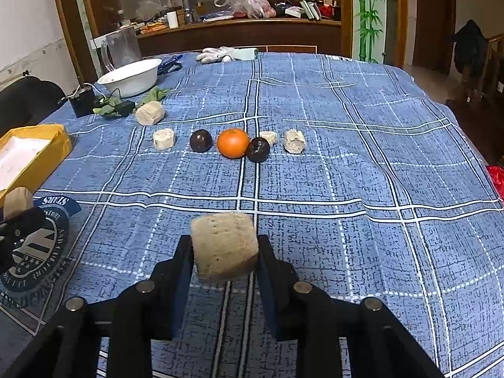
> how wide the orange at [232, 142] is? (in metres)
Approximately 0.034 m
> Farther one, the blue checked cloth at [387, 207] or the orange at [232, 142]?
The orange
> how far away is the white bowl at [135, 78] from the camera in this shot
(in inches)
Approximately 16.8 in
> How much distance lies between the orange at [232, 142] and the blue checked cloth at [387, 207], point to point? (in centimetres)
Approximately 17.0 cm
